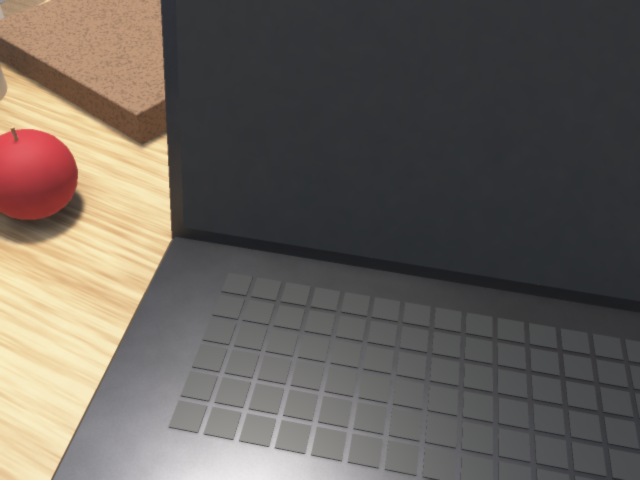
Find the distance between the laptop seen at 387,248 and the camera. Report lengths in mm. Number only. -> 412
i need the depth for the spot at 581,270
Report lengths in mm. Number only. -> 396
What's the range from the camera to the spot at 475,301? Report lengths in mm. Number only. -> 406
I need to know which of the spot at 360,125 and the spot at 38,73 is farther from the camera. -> spot at 38,73
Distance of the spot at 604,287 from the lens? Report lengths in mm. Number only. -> 400
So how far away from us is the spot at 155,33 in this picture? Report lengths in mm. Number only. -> 598
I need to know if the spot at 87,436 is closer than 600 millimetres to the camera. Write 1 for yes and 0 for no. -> 1
